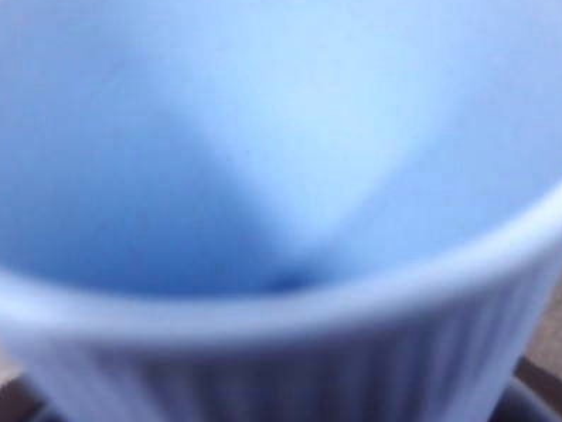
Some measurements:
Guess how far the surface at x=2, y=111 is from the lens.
0.091 metres
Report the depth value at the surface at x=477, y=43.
0.088 metres
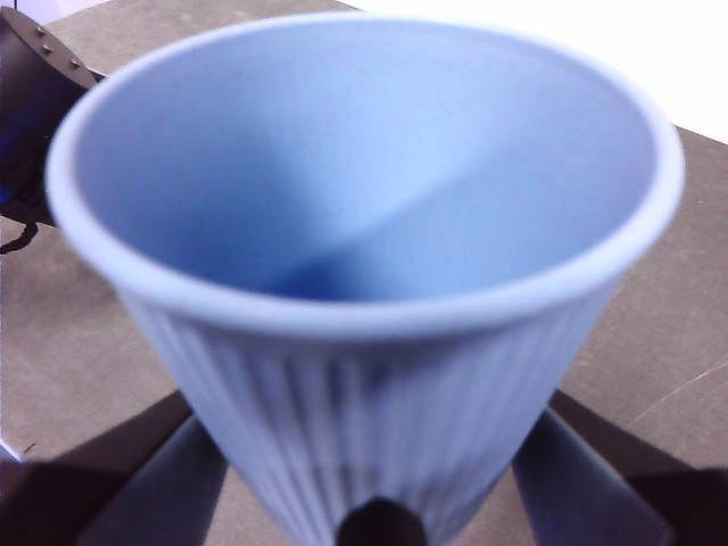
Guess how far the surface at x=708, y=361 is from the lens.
0.473 metres
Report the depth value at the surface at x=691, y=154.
0.690 metres
